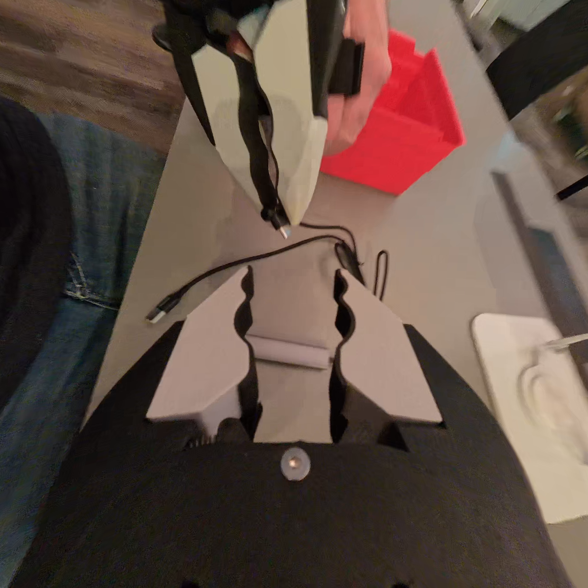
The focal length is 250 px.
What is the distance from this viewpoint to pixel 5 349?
0.617ft

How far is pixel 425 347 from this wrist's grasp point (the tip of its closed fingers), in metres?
0.089

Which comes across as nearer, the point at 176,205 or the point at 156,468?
the point at 156,468

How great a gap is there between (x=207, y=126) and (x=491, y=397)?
39.4cm

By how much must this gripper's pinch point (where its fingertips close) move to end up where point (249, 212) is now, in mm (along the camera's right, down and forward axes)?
(-54, -83, 141)

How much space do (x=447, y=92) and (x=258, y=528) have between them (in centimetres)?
47.8

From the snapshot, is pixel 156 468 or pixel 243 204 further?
pixel 243 204

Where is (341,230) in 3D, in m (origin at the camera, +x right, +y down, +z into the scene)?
(0.063, -0.084, 0.326)

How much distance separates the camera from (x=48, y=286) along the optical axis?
0.689 ft

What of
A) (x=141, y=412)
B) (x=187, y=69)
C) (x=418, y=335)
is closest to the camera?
(x=141, y=412)

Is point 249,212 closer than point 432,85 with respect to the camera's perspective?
Yes

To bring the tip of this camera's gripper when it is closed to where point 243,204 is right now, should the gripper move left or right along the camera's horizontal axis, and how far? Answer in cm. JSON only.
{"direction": "left", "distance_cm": 6.1}

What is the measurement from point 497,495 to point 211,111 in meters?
0.184

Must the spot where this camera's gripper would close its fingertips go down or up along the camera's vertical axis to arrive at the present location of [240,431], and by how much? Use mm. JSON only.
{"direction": "down", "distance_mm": 47}

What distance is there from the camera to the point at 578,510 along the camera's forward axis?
271 mm

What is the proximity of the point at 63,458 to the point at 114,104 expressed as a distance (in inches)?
60.66

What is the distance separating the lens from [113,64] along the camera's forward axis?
4.071 feet

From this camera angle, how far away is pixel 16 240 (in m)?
0.194

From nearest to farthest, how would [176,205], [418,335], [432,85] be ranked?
[418,335] < [176,205] < [432,85]

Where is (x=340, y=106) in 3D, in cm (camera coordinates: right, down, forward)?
(2.5, -10.2, 13.5)

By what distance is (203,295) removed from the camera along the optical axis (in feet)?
0.786

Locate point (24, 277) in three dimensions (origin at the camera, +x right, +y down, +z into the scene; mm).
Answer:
(-217, -13, 199)

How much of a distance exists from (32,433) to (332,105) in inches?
12.53

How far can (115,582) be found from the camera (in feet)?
0.119

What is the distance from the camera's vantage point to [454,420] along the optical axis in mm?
62

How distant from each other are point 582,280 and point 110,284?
751 millimetres

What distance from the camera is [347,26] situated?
118mm
